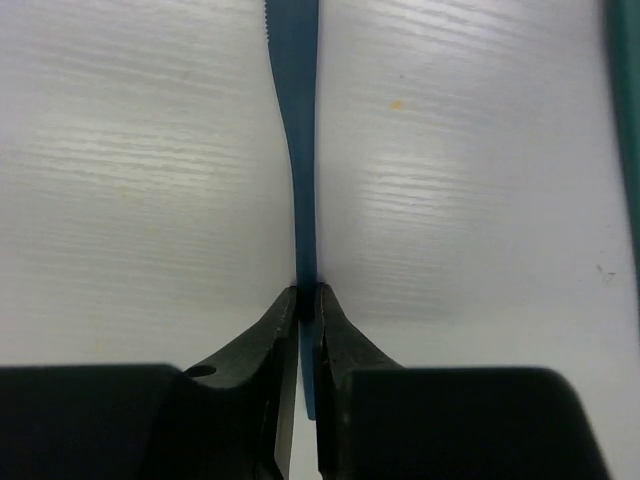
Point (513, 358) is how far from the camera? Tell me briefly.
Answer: Somewhere near 0.173 metres.
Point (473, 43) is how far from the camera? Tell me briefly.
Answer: Somewhere near 0.111 metres.
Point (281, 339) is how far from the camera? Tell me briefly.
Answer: Somewhere near 0.093 metres.
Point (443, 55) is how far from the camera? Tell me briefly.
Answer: Somewhere near 0.113 metres.
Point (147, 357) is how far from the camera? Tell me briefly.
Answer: Somewhere near 0.171 metres.
